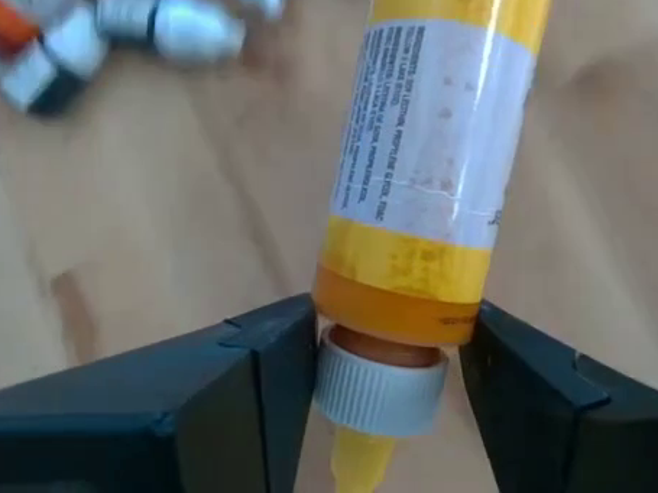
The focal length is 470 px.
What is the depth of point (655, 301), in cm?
12.1
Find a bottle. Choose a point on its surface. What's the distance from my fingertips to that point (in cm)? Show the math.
Where the fingertips would meet: pixel (393, 313), depth ~ 10.9 cm
Bottle: pixel (457, 22), depth ~ 7.8 cm
Ahead = object depth - fingertip depth = 7.8 - 10.9 = -3.1 cm
Right of the fingertips ~ 0.8 cm
Down from the fingertips ~ -5.4 cm
Distance = sqrt(ahead**2 + right**2 + down**2) = sqrt((-3.1)**2 + 0.8**2 + (-5.4)**2) = 6.3 cm
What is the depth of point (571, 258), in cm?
12.7
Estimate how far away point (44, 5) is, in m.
0.148
